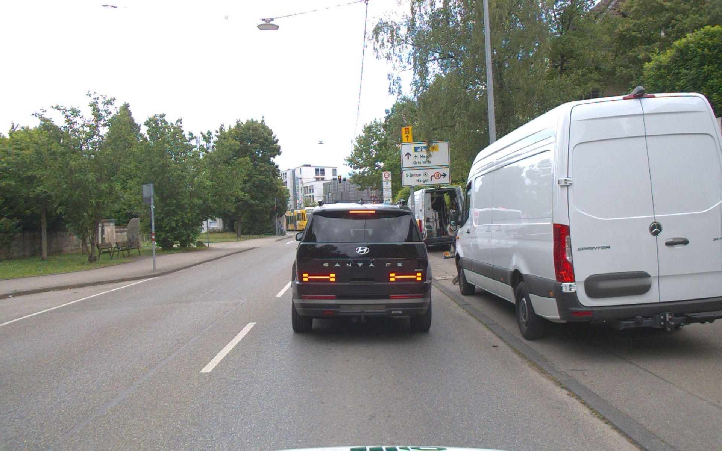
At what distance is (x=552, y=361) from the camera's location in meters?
6.44

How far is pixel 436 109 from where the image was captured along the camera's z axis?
2417cm

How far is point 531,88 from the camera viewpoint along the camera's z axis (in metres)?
20.9

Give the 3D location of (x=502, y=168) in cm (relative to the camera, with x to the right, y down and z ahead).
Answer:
(196, -73, 877)

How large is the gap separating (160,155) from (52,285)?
17500 mm

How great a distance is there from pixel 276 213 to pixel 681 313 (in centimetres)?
6572

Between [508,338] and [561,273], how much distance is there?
1674mm

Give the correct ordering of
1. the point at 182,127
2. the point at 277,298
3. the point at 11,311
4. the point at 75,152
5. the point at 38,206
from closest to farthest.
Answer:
the point at 277,298 → the point at 11,311 → the point at 75,152 → the point at 38,206 → the point at 182,127

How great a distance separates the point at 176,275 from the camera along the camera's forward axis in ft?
66.2

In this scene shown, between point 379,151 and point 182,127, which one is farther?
point 379,151

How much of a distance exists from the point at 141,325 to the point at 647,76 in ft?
54.5

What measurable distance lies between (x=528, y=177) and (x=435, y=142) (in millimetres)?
17834

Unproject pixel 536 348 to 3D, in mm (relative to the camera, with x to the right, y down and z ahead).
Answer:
(1950, 1392, 6982)

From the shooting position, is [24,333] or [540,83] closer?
[24,333]

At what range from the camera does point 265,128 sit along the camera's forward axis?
6301 centimetres

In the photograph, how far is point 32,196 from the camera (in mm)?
25254

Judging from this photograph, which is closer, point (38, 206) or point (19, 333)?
point (19, 333)

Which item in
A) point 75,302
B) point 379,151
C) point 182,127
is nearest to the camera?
point 75,302

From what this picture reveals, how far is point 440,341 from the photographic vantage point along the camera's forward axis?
301 inches

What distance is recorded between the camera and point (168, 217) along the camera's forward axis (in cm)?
3466

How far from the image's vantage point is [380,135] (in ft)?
220

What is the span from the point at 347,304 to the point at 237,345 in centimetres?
142

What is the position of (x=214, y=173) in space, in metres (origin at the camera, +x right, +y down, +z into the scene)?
(-9.41, -2.87, 37.52)
